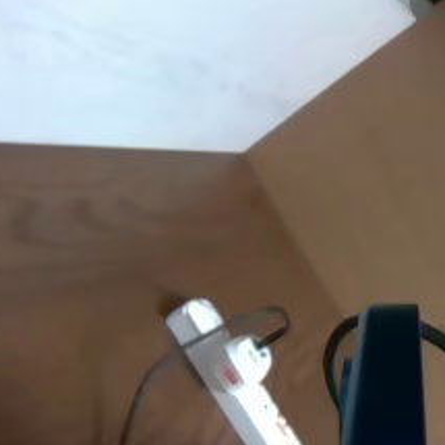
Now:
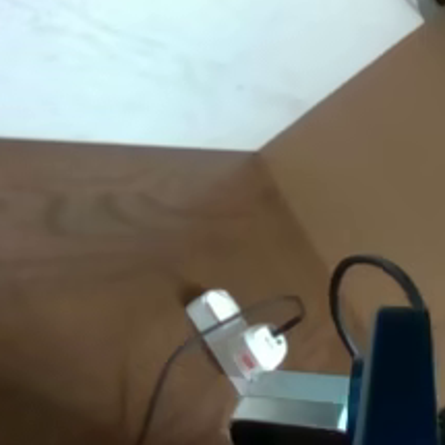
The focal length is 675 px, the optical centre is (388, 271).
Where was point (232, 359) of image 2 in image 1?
[214, 372]
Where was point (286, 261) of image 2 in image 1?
[273, 267]
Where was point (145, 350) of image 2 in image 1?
[122, 366]
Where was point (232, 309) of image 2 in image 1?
[215, 321]
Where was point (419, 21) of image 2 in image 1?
[410, 19]
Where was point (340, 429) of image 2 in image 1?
out of view
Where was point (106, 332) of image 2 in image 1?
[79, 347]
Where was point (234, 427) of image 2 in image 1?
moved
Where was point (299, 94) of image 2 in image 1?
[286, 94]
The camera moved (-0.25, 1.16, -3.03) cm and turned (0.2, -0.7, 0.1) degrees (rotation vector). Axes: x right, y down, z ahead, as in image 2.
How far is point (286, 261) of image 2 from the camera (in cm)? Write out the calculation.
Match in image 1: (273, 267)
Lens distortion: small
Without the rotation = (273, 267) rotated by (-0.2, 0.7, -0.1) degrees = (281, 270)
Shift in y = 270 - 261 = 9 px, too small to triangulate
Depth ≈ 101.7 cm
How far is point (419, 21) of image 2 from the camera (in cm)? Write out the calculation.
Match in image 1: (410, 19)
Lens distortion: small
Without the rotation = (410, 19) rotated by (-0.2, 0.7, -0.1) degrees = (418, 22)
Shift in x = 418 - 419 = -1 px, too small to triangulate
Depth ≈ 100.7 cm
